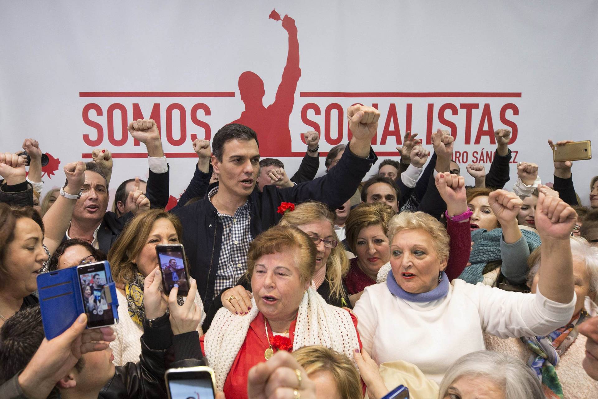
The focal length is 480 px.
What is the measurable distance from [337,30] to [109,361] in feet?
11.0

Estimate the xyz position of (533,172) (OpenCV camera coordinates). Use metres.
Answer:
(1.80, -0.21, 3.70)

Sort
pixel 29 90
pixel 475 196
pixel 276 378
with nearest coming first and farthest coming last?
pixel 276 378 → pixel 475 196 → pixel 29 90

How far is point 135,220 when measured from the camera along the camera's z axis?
2.50m

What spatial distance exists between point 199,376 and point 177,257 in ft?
2.65

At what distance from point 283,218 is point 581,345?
1.55 m

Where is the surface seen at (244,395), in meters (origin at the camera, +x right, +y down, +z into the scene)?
(-0.20, 0.73, 1.80)

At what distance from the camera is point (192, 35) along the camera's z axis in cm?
405

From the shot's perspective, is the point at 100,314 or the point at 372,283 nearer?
the point at 100,314

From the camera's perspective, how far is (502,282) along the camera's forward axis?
105 inches

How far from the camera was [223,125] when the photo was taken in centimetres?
418

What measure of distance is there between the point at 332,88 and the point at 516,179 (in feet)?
6.07

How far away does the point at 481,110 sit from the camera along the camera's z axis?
14.0ft

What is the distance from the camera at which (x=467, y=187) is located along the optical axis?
3.95 m

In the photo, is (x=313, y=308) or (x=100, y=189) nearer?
(x=313, y=308)

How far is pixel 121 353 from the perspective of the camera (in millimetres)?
2154

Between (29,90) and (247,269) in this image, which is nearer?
(247,269)

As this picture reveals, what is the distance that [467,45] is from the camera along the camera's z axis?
13.9 feet

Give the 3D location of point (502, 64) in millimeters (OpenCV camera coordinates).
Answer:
(1803, -1197, 4262)

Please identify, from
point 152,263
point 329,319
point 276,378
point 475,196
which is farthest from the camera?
point 475,196

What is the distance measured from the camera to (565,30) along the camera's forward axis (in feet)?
14.1

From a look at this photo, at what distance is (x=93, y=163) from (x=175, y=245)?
7.16 ft

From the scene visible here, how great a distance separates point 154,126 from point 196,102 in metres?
0.93
